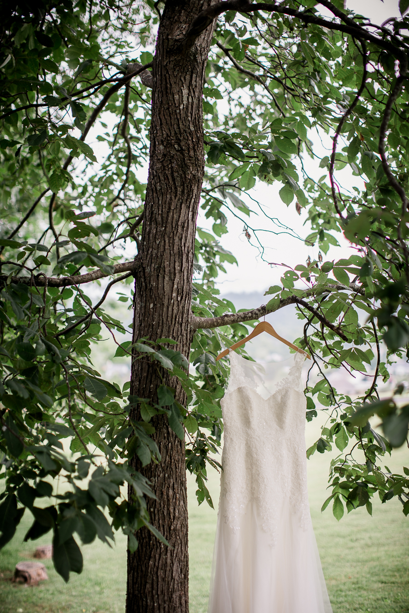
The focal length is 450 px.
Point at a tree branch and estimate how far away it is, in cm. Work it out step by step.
Pixel: (340, 127)
Endpoints: (336, 212), (364, 43)
Apparent size = √((364 − 336)² + (212 − 43)²) = 171 px
Real size ≈ 72.9 cm
Depth = focal length × real size / apparent size = 450 × 72.9 / 171 = 191.8 cm
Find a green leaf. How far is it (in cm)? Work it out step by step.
Pixel: (67, 557)
Endpoints: (56, 531), (67, 581)
Apparent size = √((67 − 56)² + (581 − 531)²) = 51 px
Real size ≈ 16.5 cm
Depth = focal length × real size / apparent size = 450 × 16.5 / 51 = 145.6 cm
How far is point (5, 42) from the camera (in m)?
2.656
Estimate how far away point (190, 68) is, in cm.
240.1
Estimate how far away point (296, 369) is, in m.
2.791
